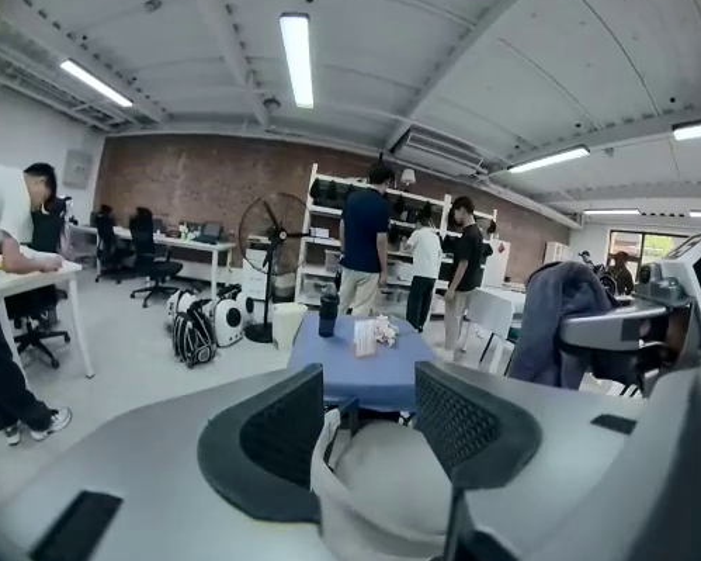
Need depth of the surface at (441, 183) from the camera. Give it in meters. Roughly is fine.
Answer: roughly 3.4 m
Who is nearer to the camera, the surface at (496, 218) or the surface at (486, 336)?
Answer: the surface at (486, 336)
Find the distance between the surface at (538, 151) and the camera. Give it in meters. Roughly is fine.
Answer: roughly 2.0 m
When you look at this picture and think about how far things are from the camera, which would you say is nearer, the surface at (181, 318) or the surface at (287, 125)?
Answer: the surface at (181, 318)
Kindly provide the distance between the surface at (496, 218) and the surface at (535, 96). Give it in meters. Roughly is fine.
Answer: roughly 2.8 m
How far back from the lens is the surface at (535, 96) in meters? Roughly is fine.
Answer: roughly 1.2 m
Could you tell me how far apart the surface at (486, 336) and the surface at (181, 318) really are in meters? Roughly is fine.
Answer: roughly 3.5 m
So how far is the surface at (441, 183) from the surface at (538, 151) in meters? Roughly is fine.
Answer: roughly 1.7 m
